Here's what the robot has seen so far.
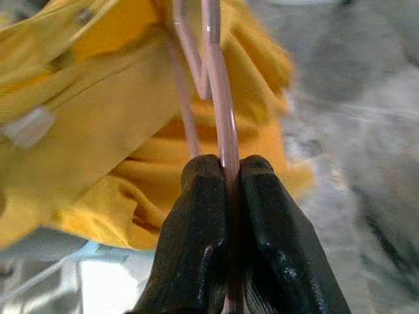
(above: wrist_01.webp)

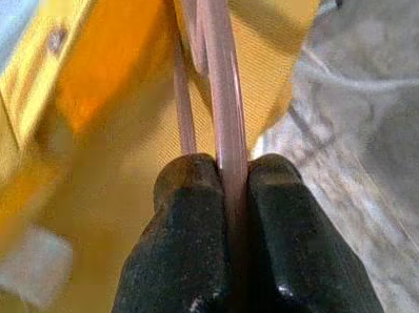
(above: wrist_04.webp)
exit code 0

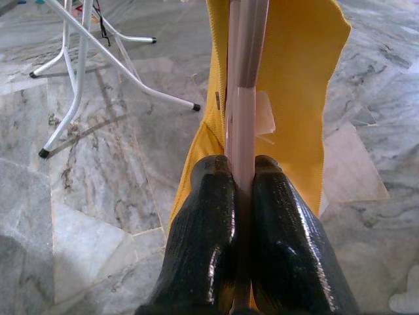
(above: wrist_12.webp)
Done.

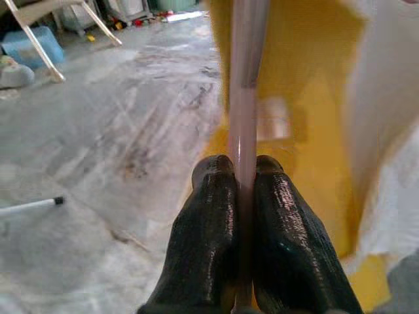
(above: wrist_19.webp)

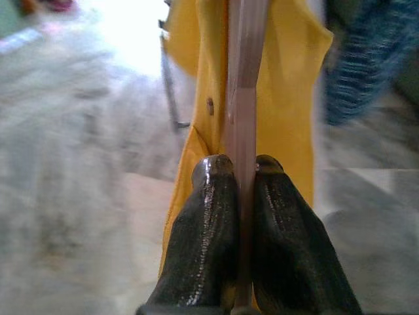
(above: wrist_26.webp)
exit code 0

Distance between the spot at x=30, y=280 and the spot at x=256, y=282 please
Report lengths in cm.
Somewhere around 96.8 centimetres.
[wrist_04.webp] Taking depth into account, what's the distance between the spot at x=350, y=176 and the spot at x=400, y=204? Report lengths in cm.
Estimated: 13.3 centimetres.
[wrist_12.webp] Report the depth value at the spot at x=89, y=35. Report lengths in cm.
Roughly 74.4 centimetres from the viewpoint.
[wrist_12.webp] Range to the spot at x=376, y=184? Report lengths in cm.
I'd estimate 87.5 centimetres.
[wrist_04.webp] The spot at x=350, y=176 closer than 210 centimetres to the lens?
Yes.
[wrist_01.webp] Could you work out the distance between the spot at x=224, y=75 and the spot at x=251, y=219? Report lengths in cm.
Best guess: 5.2 centimetres.
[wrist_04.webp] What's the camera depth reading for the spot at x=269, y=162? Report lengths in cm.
Roughly 8.3 centimetres.
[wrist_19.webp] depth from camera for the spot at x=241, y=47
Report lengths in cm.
Somewhere near 7.8 centimetres.
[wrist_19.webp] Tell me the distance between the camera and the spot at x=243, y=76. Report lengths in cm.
It's 8.2 centimetres away.
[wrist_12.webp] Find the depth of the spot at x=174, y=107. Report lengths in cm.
105.1 centimetres, roughly.
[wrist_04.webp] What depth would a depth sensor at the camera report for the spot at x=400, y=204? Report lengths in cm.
Roughly 85.3 centimetres.
